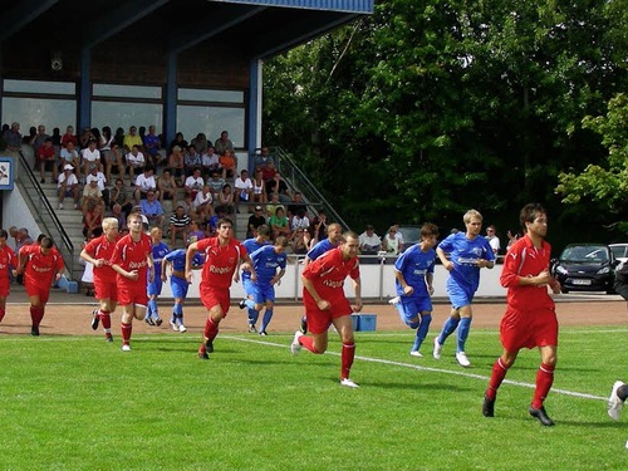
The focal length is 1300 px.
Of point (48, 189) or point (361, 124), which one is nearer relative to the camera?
point (48, 189)

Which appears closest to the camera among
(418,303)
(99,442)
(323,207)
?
(99,442)

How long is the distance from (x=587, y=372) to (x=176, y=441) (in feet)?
25.4

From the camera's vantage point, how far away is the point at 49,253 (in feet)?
73.2

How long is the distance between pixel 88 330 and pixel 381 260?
12.2m

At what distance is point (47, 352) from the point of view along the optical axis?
18.4m

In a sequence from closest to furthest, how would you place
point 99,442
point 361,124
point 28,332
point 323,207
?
1. point 99,442
2. point 28,332
3. point 323,207
4. point 361,124

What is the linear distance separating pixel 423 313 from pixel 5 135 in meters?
22.3

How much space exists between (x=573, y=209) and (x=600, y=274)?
31.8ft

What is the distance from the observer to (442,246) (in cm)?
1839

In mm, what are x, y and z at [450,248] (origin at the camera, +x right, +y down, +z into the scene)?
(1919, 177, 18357)

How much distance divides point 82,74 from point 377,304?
13.7m

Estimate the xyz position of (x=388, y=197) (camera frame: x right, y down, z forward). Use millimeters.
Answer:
(2979, -1502, 51959)

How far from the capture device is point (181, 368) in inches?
649

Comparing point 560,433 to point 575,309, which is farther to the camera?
point 575,309

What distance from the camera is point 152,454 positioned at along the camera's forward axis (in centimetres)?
1037

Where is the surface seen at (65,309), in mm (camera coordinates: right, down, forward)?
(-5438, 1625, 28526)

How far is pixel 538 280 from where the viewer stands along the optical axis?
474 inches

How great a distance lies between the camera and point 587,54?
50.8 metres

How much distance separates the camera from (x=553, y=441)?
11264mm

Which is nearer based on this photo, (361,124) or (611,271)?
(611,271)

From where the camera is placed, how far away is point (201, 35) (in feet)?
132

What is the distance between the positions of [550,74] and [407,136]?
19.4 ft
